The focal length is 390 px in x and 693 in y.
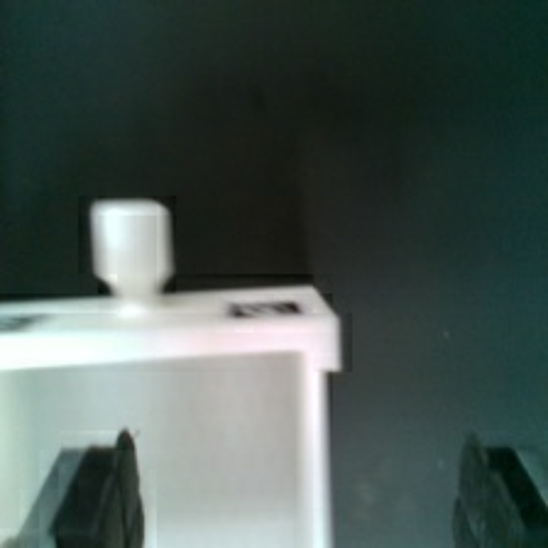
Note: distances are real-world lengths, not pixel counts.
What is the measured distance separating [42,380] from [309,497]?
0.330 ft

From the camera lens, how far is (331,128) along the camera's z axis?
0.136 metres

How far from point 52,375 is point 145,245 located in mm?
56

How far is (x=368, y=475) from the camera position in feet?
0.486

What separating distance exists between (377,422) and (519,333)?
5.6 cm

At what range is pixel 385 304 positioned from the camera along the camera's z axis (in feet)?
0.468

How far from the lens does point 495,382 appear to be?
147 mm

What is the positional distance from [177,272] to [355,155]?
6.8 centimetres

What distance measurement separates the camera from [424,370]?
145 mm

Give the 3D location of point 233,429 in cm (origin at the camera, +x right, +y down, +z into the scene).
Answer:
(-1.7, 3.3, 14.4)

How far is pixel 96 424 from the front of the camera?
0.142 metres

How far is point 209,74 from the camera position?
0.436 ft

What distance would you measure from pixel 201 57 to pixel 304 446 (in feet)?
0.287

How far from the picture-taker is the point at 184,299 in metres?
0.135

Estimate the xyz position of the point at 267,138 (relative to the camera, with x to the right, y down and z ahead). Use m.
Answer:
(-0.004, -0.026, 0.136)

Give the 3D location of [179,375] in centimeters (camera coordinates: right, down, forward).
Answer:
(-3.6, 2.2, 14.1)

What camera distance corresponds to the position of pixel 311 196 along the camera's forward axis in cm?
13.8

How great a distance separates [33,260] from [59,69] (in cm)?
3.9
